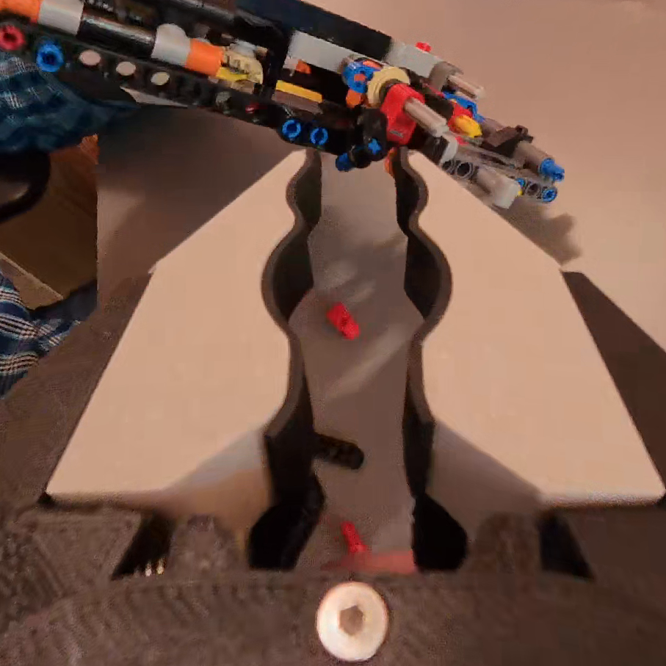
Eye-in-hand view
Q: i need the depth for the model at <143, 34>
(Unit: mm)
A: 129mm
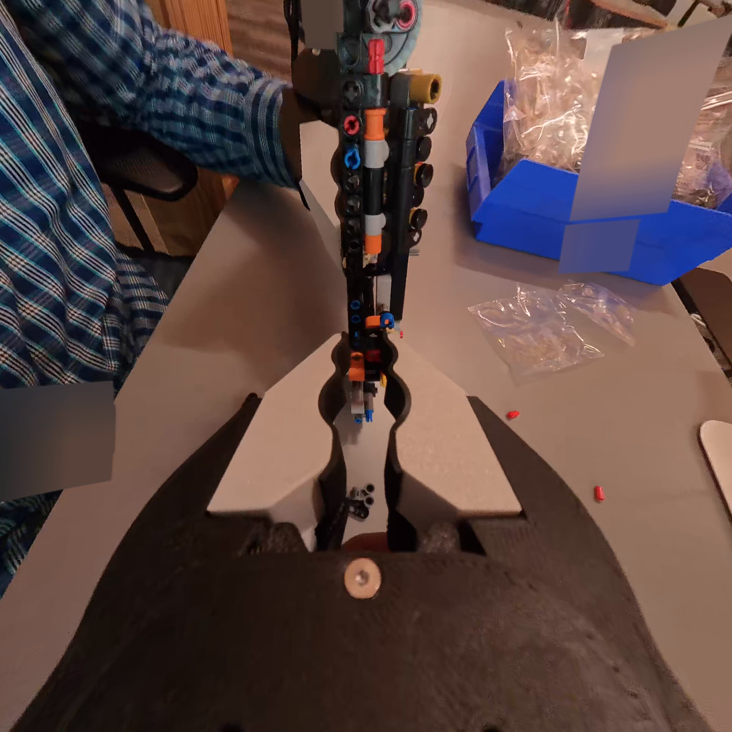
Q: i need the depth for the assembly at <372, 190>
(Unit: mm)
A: 112mm
